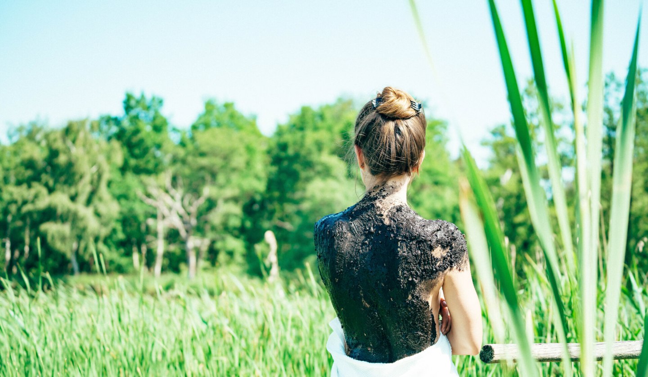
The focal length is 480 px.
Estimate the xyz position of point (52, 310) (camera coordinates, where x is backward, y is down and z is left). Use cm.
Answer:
(-384, 97, 216)

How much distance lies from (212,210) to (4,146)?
16.3m

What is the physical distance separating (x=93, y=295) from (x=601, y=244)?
427cm

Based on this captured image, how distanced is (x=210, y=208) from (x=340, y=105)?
13716 mm

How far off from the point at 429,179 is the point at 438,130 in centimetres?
584

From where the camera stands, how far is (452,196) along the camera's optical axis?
2608cm

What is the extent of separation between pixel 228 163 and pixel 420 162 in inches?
1210

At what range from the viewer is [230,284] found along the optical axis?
3.79 m

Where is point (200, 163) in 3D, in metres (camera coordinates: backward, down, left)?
(-31.11, -1.64, 7.96)

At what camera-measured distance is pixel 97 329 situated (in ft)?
10.0

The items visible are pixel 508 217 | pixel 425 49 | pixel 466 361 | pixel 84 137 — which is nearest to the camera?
pixel 425 49

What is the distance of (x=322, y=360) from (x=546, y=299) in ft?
4.87

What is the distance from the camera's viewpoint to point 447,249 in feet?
5.18

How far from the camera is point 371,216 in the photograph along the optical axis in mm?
1678

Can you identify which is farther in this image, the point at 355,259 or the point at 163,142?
the point at 163,142

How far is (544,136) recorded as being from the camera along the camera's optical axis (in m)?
0.61

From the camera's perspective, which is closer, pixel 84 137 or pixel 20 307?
pixel 20 307

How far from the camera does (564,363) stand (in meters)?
0.64

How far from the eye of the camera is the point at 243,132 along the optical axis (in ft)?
112

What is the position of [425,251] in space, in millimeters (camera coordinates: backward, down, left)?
(-1577, 206, -334)

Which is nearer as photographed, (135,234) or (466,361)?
(466,361)

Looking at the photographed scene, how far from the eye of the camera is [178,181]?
32.9 meters

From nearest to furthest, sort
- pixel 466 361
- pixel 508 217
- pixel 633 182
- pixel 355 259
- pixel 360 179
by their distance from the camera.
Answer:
pixel 355 259
pixel 360 179
pixel 466 361
pixel 633 182
pixel 508 217
